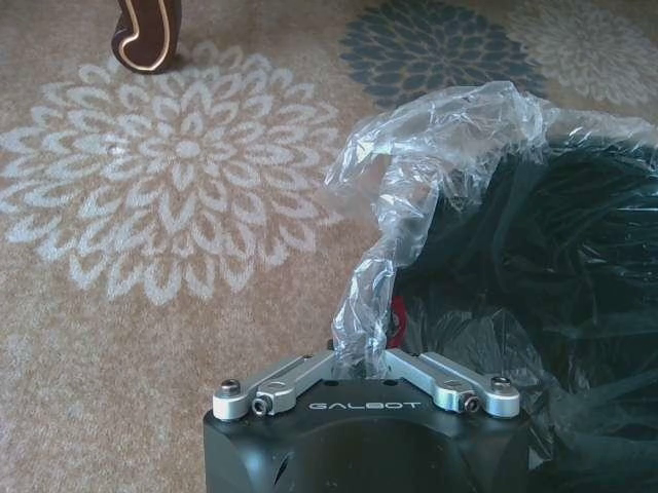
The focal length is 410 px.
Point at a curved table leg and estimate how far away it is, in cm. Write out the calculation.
Pixel: (145, 38)
Edge pixels: (117, 29), (176, 39)
Span in pixels = sqrt((176 - 117)^2 + (39 - 29)^2) = 60 px
Physical span: about 7.9 cm
Depth = focal length * physical span / span in pixels = 410 * 7.9 / 60 = 54.0 cm
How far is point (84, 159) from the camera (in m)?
0.511
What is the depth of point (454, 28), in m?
0.767
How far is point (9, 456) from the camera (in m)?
0.358
